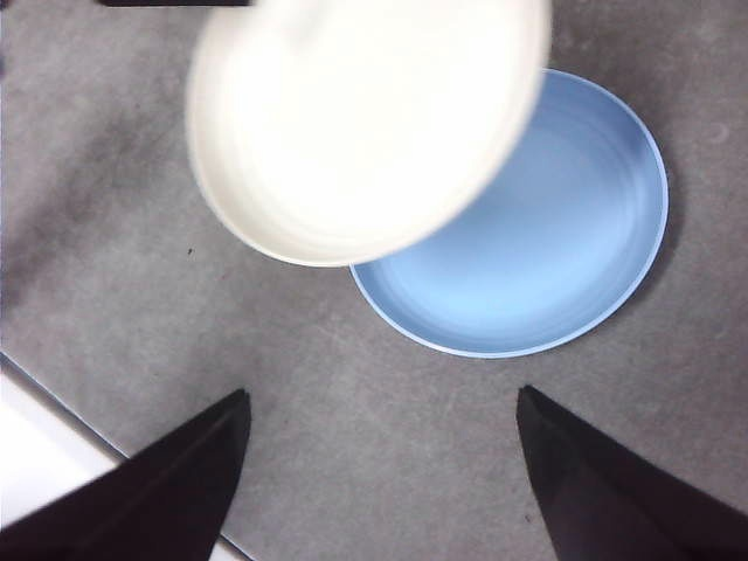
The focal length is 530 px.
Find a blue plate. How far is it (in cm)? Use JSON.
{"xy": [559, 239], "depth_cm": 33.0}
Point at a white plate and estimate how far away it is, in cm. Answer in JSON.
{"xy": [352, 122], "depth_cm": 27.8}
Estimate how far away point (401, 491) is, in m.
0.316
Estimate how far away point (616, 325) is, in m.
0.310
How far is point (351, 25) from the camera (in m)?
0.275
